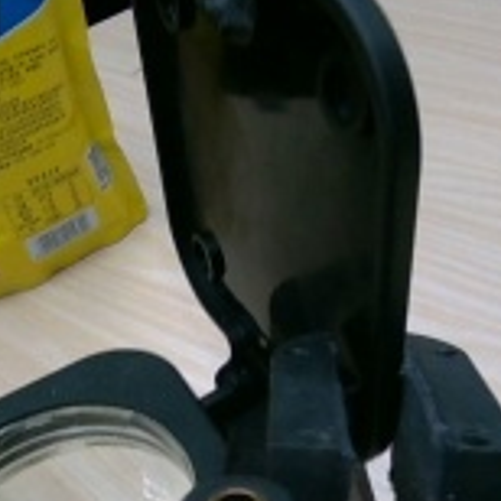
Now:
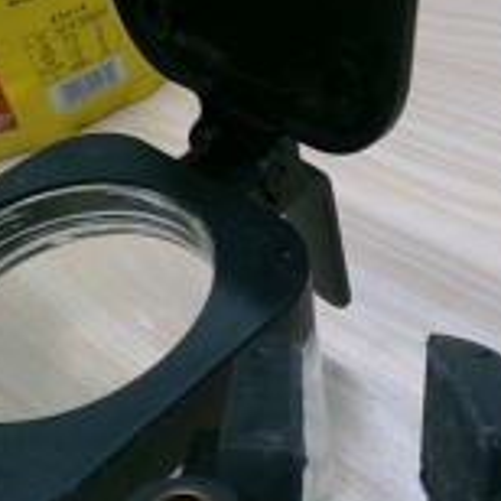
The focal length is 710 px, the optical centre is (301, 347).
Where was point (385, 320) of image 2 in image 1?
hidden
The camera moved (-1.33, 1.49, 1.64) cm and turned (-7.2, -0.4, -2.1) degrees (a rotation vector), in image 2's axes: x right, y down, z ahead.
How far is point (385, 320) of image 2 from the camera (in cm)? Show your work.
Same point in image 1: hidden, so can't triangulate
Depth by eye ~ 21.9 cm
